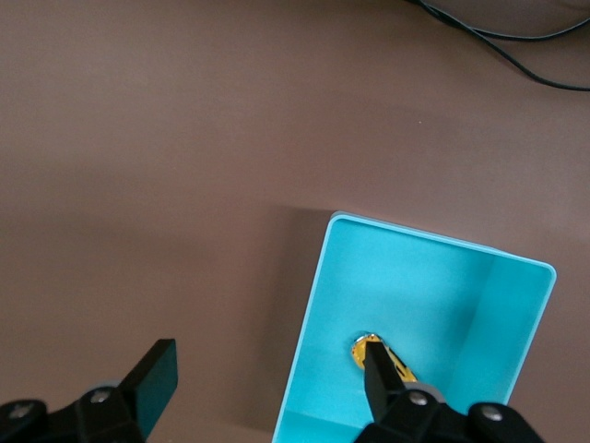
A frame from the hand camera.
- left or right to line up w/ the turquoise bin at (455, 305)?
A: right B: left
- A: right
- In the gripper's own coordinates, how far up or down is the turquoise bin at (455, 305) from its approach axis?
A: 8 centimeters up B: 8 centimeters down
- B: 8 centimeters down
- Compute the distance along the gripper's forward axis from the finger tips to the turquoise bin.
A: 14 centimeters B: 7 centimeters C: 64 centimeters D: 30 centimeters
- D: 30 centimeters
